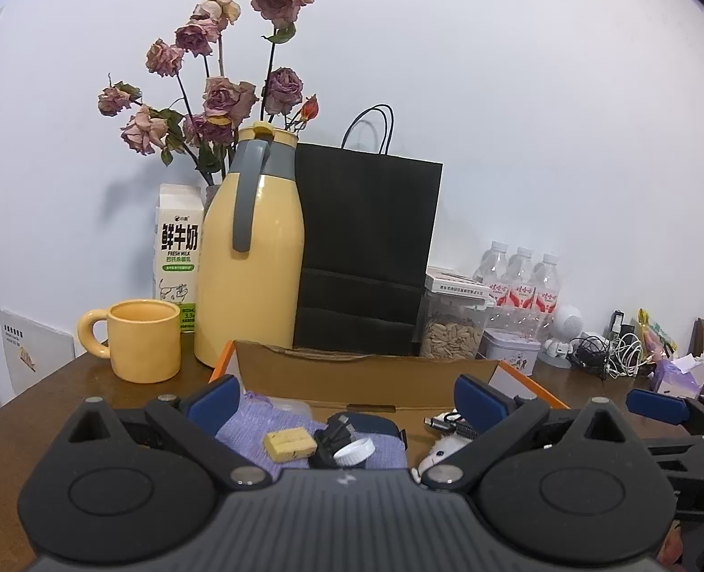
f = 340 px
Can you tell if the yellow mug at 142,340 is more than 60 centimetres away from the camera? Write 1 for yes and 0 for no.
0

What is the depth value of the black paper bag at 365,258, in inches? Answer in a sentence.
From the lens, the black paper bag at 365,258 is about 21 inches away.

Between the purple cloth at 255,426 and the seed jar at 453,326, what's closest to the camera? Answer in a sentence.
Of the purple cloth at 255,426 and the seed jar at 453,326, nearest the camera position is the purple cloth.

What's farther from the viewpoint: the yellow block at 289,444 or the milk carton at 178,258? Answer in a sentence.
Of the yellow block at 289,444 and the milk carton at 178,258, the one sitting further away is the milk carton.

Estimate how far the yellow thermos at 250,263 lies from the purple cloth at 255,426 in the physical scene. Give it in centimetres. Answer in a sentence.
The real-world distance between the purple cloth at 255,426 and the yellow thermos at 250,263 is approximately 21 centimetres.

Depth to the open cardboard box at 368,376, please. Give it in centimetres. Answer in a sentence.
In this image, the depth of the open cardboard box at 368,376 is roughly 36 centimetres.

